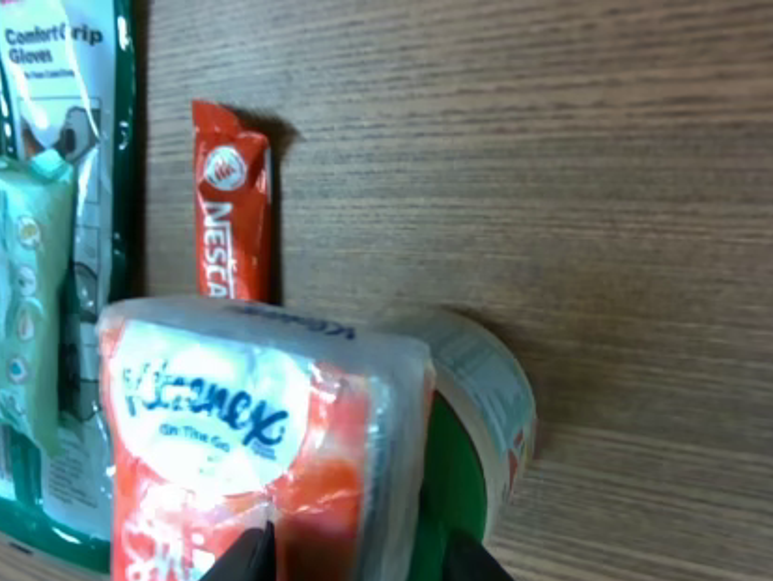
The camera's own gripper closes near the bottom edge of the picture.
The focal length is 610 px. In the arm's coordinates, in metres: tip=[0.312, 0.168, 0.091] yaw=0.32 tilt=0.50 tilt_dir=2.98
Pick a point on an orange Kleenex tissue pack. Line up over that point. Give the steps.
Orange Kleenex tissue pack: at (266, 402)
Going straight down, the gripper lands at: (356, 557)
Gap right in the picture ≈ -0.013 m
Gap up in the picture ≈ 0.025 m
Picture right, in the arm's axes = (cos(yaw), sin(yaw)) = (cos(0.32), sin(0.32)) = (0.949, 0.315)
Picture up, in the arm's axes = (-sin(yaw), cos(yaw)) = (-0.315, 0.949)
Move = gap right × picture right + gap up × picture up = -0.013 × (0.949, 0.315) + 0.025 × (-0.315, 0.949) = (-0.020, 0.020) m
Target = tip + move = (0.312, 0.168) + (-0.020, 0.020) = (0.292, 0.188) m
Distance to move = √((-0.020)² + 0.020²) = 0.028 m
Lined up already (within 0.02 m)? 0.028 ≥ 0.02, so no
